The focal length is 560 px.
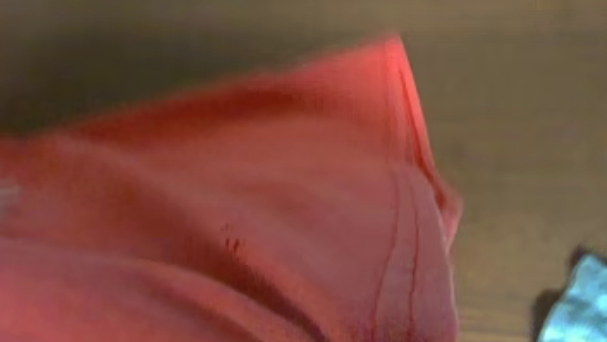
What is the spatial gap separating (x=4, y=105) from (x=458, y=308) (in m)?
0.498

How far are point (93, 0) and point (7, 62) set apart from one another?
113 millimetres

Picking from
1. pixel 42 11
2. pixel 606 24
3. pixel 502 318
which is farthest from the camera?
pixel 42 11

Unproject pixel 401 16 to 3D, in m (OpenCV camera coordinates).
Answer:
(0.092, -0.143, 0.515)

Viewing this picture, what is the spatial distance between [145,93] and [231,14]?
11.5cm

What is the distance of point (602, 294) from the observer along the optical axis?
15.44 inches

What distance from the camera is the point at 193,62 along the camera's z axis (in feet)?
1.838

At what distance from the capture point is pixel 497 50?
48.3cm

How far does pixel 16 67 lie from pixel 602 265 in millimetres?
596

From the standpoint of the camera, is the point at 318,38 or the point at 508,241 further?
the point at 318,38

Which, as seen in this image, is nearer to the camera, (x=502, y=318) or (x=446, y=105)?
(x=502, y=318)

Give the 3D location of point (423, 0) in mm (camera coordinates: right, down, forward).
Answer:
(112, -158, 513)

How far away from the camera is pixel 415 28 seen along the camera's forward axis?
1.668ft

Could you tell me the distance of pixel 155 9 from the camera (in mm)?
588

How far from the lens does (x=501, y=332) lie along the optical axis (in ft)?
1.395

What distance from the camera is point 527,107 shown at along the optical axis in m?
0.464

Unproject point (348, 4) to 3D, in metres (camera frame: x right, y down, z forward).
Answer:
(0.044, -0.158, 0.532)

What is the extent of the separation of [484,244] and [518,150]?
3.37 inches

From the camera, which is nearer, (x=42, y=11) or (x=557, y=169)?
(x=557, y=169)

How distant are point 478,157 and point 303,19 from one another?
0.699ft

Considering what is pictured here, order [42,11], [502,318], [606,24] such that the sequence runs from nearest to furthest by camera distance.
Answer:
[502,318] < [606,24] < [42,11]

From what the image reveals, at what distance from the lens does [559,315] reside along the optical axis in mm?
401

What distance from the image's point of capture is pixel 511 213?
44.5cm
